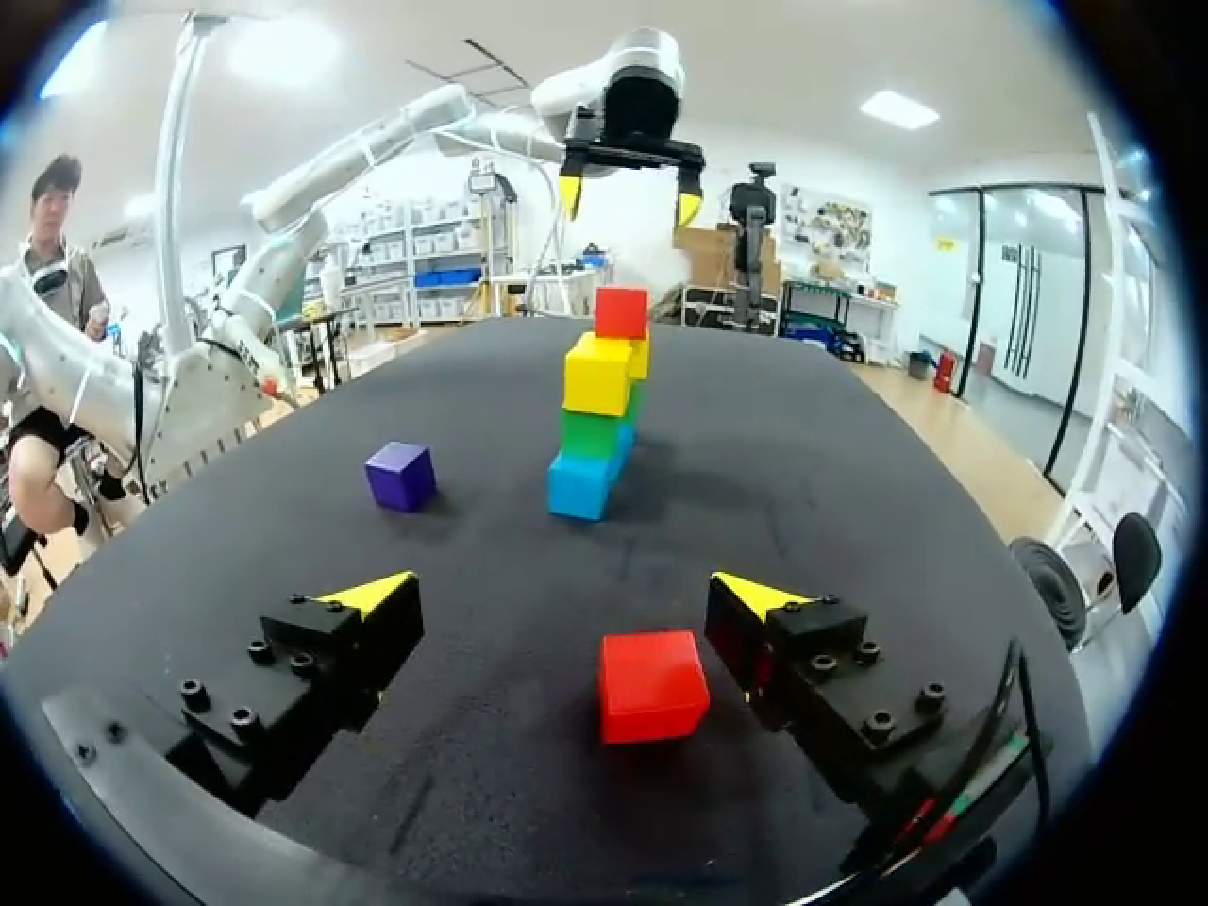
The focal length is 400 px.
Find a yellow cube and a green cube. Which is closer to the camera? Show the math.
Yellow cube: pixel (597, 363), depth ≈ 19.1 cm
Green cube: pixel (589, 435), depth ≈ 21.5 cm
Comparison: 19.1 < 21.5
Closer to the camera: yellow cube
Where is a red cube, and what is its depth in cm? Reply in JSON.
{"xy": [652, 678], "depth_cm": 10.3}
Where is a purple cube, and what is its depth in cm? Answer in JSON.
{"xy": [401, 472], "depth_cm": 20.9}
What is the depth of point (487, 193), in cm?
378.9
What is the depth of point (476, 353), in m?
0.540
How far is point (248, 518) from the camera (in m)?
0.200
